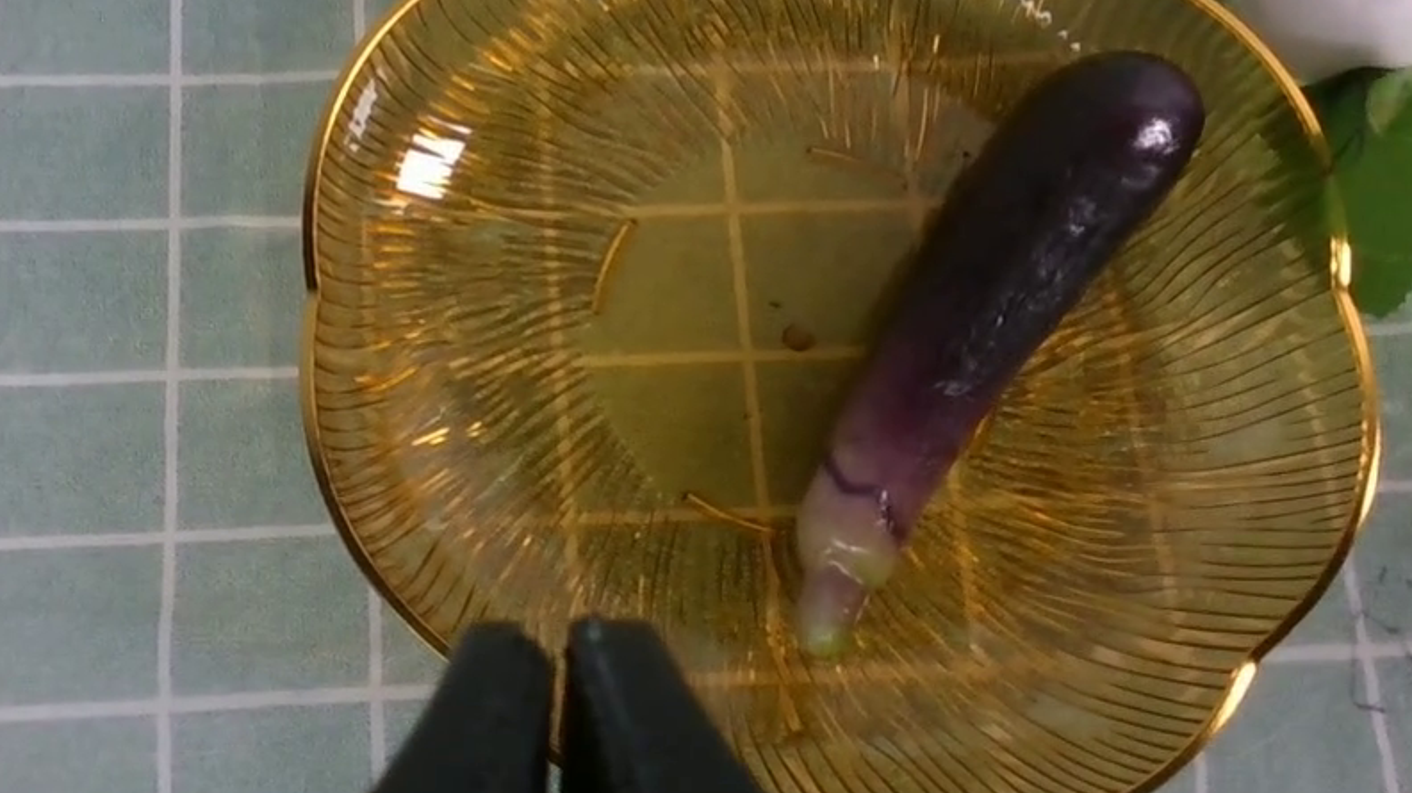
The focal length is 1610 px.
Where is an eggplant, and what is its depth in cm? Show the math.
Pixel: (1070, 175)
Opposite edges: (798, 557), (1154, 57)
Apparent size = sqrt((1154 - 798)^2 + (557 - 57)^2) = 614 px
True size: about 14.7 cm
Depth = focal length * true size / apparent size = 1610 * 14.7 / 614 = 38.5 cm
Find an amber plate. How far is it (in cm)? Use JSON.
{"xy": [658, 118], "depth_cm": 42.0}
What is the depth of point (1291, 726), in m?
0.385
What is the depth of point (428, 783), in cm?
9.0
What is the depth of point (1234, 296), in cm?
39.8
